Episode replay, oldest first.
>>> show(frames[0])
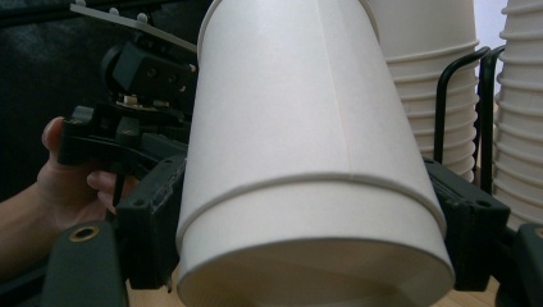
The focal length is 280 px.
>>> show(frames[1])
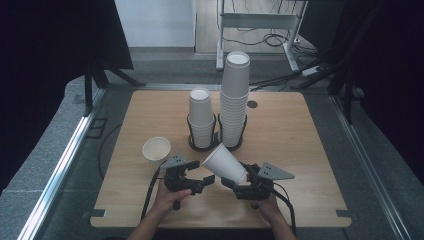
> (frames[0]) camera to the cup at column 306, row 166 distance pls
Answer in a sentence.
The camera is separated from the cup at column 306, row 166 by 51 mm.
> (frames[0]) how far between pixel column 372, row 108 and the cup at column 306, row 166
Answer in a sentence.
The distance separating pixel column 372, row 108 and the cup at column 306, row 166 is roughly 25 mm.
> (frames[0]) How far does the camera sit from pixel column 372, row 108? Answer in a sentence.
The z-distance from the camera to pixel column 372, row 108 is 65 mm.
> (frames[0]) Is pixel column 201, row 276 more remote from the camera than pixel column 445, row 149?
No.
